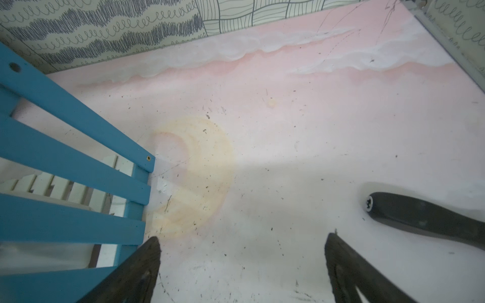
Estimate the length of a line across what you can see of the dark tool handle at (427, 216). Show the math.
True span ≈ 2.3 cm
Endpoints: (423, 234), (431, 203)
Span in pixels = √((431 - 423)² + (234 - 203)²) = 32 px
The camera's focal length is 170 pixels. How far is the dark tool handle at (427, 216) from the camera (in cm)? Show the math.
Depth = focal length × true span / span in pixels = 170 × 2.3 / 32 = 12.2 cm
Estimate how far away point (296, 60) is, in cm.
25.7
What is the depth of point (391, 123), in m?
0.184
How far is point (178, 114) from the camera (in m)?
0.254
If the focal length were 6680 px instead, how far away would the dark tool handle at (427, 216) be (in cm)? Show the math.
Depth = focal length × true span / span in pixels = 6680 × 2.3 / 32 = 480.1 cm
